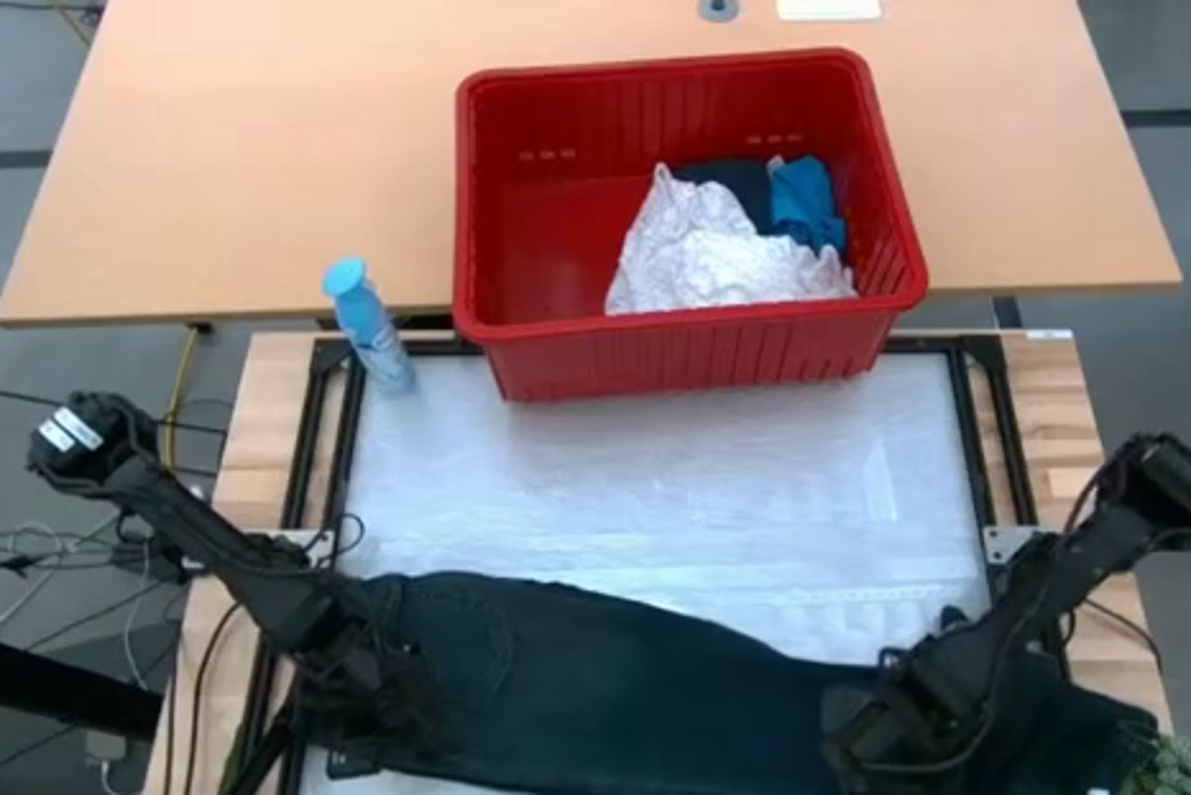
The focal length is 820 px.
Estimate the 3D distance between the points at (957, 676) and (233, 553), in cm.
64.0
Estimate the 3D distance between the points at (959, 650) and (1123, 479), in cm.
19.2
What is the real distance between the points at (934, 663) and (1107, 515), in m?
0.183
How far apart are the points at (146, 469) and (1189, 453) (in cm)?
87.5
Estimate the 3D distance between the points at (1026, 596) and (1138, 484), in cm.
13.8
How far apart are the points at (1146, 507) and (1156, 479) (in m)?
0.035
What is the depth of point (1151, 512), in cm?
69.3
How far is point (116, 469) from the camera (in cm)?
73.9
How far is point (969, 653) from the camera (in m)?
0.681
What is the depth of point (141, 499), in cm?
69.0
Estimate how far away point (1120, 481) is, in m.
0.659
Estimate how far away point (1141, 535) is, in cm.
63.3
